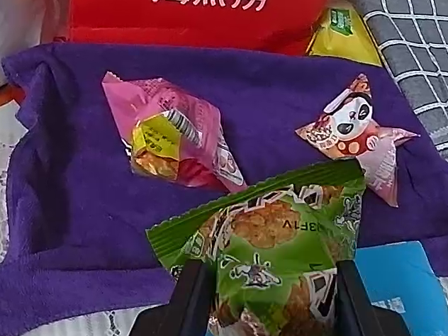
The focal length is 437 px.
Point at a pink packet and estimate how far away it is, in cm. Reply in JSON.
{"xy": [170, 138], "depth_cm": 24.8}
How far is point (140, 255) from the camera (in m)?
0.262
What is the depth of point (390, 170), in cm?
34.5
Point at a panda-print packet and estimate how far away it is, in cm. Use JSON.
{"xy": [357, 135], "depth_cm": 35.1}
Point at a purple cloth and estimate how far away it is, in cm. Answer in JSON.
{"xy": [78, 209], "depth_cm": 26.9}
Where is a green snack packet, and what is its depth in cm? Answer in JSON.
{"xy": [276, 252], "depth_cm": 11.1}
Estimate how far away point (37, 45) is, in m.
0.321
